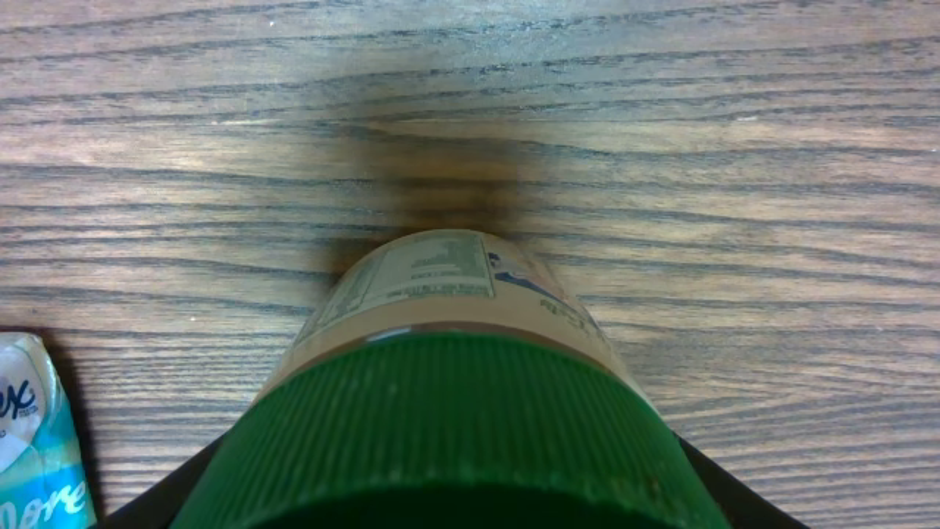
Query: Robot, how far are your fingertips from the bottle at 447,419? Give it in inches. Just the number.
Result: 1.8
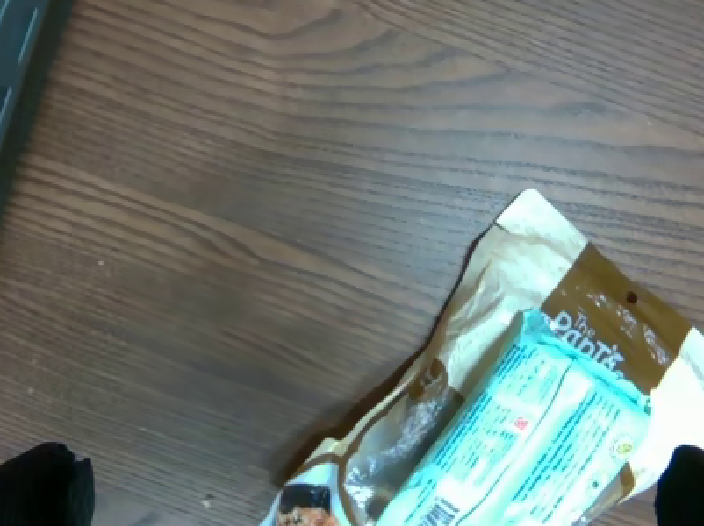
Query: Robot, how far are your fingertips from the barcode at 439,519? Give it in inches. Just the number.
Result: 7.1
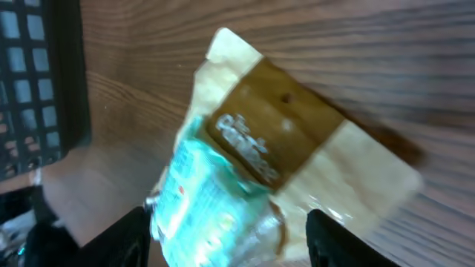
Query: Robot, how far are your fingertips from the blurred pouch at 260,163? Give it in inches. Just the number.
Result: 2.2
